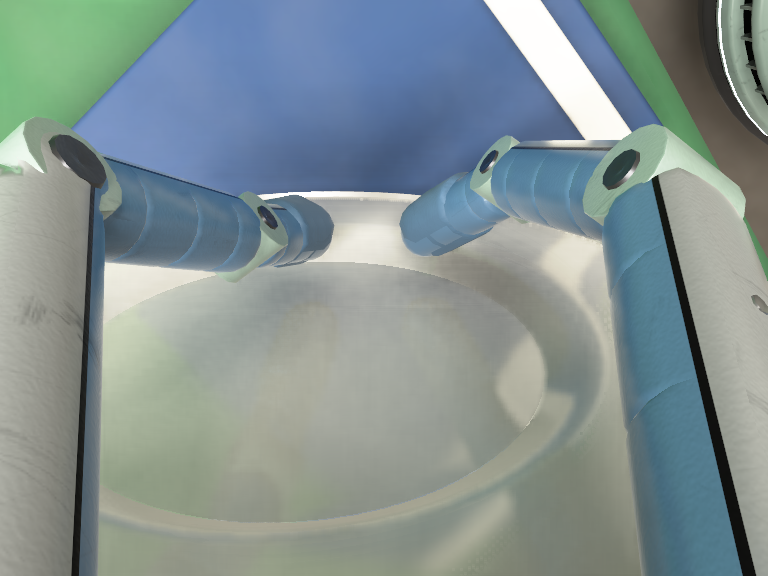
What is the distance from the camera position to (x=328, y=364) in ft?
0.432

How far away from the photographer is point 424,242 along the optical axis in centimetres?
15.5

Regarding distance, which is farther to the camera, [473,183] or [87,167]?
[473,183]

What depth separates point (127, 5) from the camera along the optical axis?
7.85 inches

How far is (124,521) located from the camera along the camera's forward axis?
0.084 metres

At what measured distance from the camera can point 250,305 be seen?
15.6cm

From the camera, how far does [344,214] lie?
19.1 centimetres

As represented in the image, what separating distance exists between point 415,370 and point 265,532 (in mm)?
53

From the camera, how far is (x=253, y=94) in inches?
7.67

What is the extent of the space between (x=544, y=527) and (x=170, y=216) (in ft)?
0.211

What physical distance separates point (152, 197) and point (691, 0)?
1038 millimetres

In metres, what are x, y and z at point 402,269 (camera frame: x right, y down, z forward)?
(0.005, -0.005, 0.174)

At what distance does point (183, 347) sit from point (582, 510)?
0.087 metres

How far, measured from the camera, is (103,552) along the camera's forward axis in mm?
78

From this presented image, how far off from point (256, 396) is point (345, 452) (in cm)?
2.3

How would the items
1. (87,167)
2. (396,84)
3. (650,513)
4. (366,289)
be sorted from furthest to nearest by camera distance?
(396,84) > (366,289) > (87,167) > (650,513)

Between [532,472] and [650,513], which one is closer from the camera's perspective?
[650,513]

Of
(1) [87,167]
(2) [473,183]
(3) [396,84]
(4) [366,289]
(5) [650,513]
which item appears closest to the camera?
(5) [650,513]

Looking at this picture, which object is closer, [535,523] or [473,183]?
[535,523]

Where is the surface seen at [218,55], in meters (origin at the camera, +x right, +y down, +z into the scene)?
(-0.047, -0.066, 0.190)

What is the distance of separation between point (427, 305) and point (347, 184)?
0.222ft

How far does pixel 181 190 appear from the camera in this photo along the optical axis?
0.324 ft

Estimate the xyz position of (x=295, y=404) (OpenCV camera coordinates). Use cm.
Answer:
(-1.6, 2.1, 11.9)
